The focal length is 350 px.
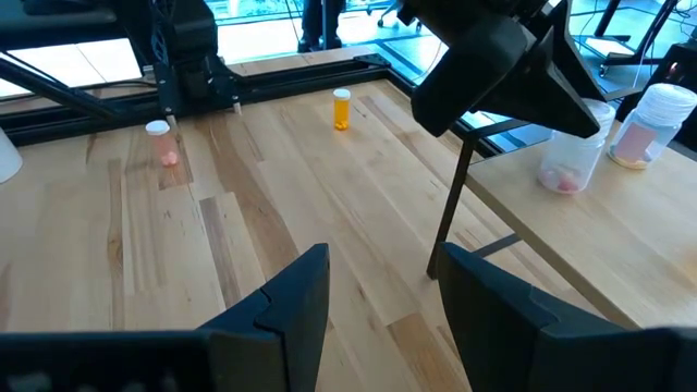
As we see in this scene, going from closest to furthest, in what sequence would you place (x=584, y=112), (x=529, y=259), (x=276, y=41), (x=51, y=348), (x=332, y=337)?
1. (x=51, y=348)
2. (x=584, y=112)
3. (x=332, y=337)
4. (x=529, y=259)
5. (x=276, y=41)

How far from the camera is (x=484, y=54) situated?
16.9cm

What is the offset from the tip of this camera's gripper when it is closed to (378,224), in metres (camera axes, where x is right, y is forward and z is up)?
(0.017, 0.319, -0.016)

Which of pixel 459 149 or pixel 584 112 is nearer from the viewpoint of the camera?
pixel 584 112

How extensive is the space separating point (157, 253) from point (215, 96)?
0.310 metres

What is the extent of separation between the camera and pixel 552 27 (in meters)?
0.210

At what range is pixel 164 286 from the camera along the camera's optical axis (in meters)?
0.352

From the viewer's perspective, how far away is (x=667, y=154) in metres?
0.304

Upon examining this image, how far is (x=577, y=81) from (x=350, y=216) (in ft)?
0.885

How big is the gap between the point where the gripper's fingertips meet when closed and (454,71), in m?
0.113

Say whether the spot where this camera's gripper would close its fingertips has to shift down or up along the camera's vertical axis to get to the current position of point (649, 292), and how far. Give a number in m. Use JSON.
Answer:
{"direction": "down", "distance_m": 0.037}

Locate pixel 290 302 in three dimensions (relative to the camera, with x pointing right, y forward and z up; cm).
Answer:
(-1.3, 6.8, -2.1)

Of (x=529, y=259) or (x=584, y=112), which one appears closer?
(x=584, y=112)

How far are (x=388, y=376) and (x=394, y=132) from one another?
38.2 cm

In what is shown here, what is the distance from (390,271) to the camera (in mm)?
378

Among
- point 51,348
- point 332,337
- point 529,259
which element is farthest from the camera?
point 529,259

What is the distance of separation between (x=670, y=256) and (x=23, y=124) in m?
0.769

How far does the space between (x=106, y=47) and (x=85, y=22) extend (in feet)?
0.188

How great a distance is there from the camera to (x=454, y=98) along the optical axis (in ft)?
0.605

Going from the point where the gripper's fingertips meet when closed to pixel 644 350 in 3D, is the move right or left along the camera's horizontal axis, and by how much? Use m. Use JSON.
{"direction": "right", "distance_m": 0.022}

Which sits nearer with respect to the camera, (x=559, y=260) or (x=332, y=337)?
(x=559, y=260)

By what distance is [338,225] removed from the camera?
0.424 meters

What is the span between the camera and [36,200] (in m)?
0.428

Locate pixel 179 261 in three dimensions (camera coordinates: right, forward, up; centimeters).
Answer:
(-18.9, 37.5, -7.0)

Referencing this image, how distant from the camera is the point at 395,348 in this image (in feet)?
1.040

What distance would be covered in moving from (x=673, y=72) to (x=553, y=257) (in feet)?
8.937

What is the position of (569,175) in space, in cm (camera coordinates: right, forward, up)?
(15.5, 25.6, 1.5)
